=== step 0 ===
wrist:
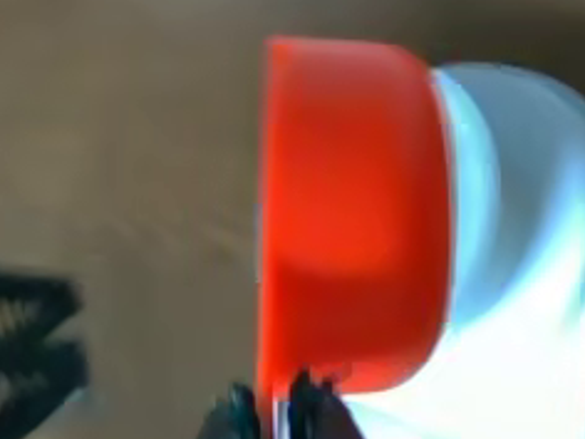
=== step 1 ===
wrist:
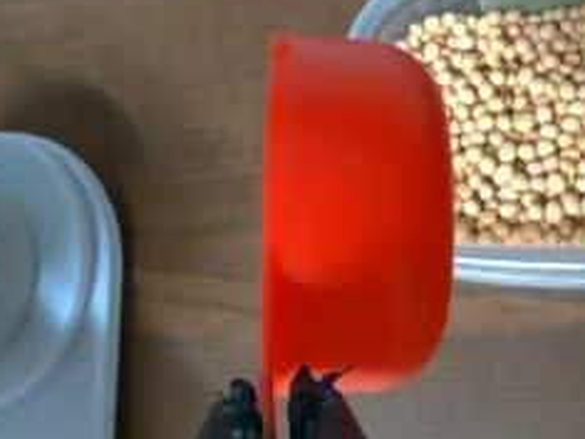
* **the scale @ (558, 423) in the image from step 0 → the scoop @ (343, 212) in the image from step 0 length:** 236 mm
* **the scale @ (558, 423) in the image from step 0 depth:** 309 mm
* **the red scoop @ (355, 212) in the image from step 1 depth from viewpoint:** 106 mm
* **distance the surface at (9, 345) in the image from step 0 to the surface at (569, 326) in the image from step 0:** 200 mm
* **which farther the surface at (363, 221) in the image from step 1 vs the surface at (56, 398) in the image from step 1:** The surface at (56, 398) in the image from step 1
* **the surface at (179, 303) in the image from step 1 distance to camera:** 396 mm
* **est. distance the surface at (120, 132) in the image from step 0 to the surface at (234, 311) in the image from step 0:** 213 mm
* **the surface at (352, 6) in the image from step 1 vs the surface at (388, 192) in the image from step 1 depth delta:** 281 mm
